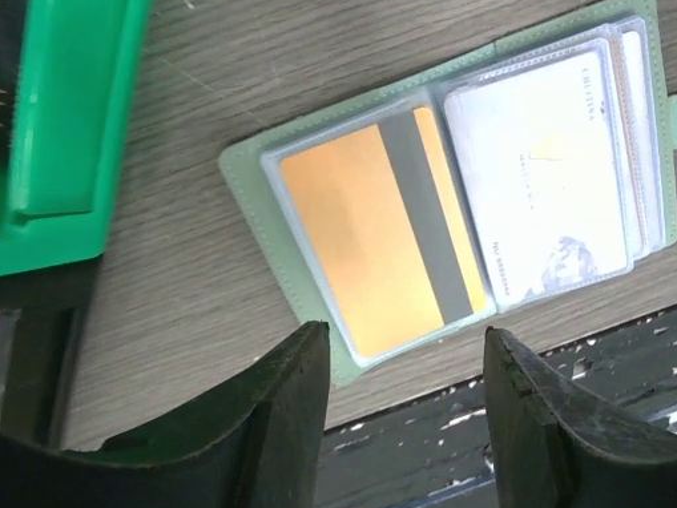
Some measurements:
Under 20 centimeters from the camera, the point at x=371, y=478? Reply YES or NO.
NO
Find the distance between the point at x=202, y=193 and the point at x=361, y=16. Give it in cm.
7.9
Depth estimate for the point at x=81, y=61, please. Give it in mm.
150
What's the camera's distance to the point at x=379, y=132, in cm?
19.2
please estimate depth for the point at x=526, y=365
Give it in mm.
108
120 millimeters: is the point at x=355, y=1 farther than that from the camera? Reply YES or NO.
YES
